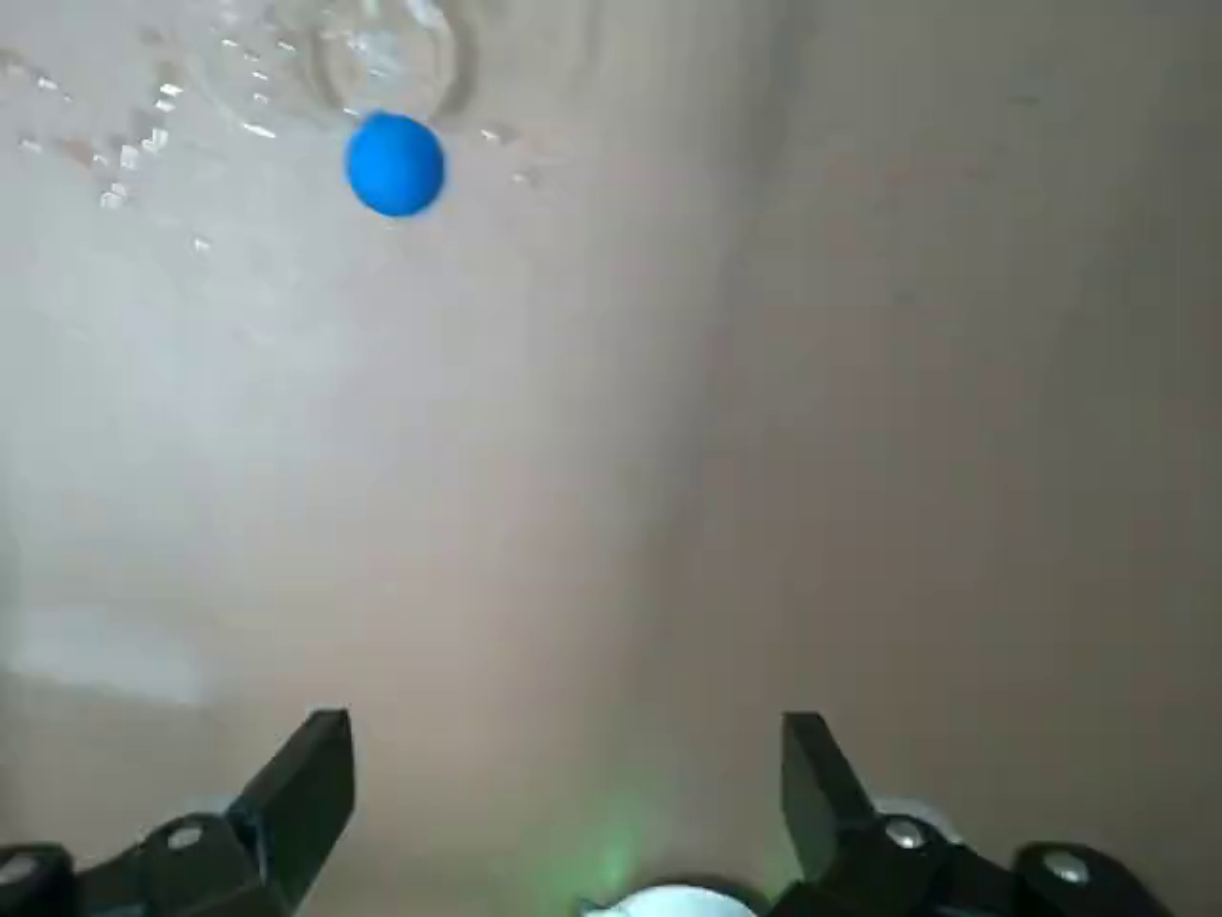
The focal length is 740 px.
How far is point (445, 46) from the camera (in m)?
0.41
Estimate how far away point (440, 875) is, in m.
0.65
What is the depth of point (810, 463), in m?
0.48
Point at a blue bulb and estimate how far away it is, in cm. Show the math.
Pixel: (396, 161)
Endpoints: (395, 115), (395, 216)
Size in pixels = 216 - 115 = 101 px
Physical size ≈ 3.4 cm
Depth = focal length · physical size / size in pixels = 740 · 3.4 / 101 = 24.9 cm
